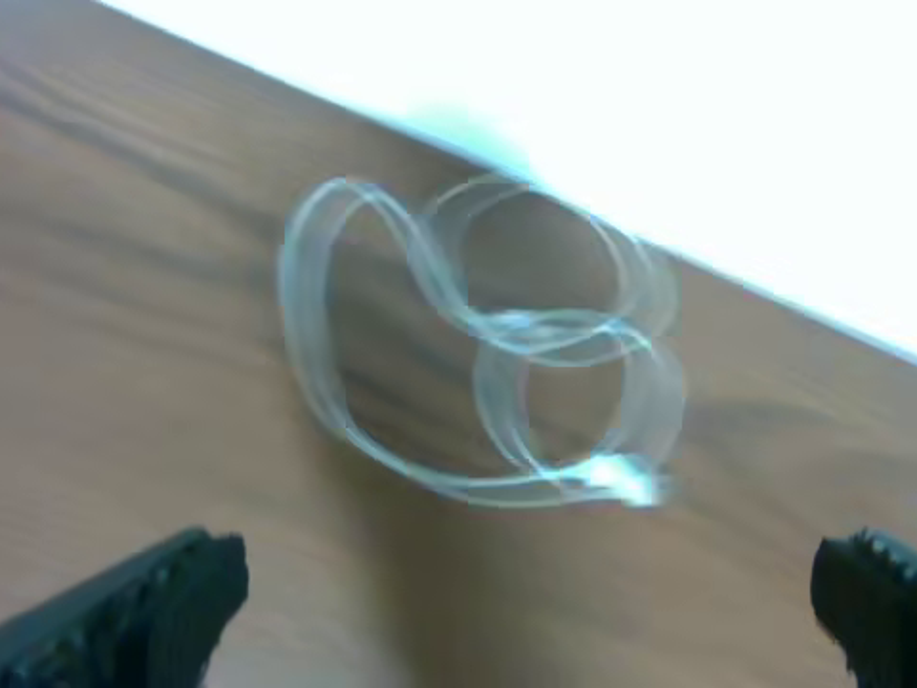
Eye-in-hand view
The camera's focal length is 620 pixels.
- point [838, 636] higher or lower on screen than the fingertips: lower
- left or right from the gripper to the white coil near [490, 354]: left
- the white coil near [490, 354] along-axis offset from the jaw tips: 20.7cm
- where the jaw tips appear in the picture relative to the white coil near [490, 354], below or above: below
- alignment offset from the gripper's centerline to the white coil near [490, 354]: left 2.2cm, down 6.9cm
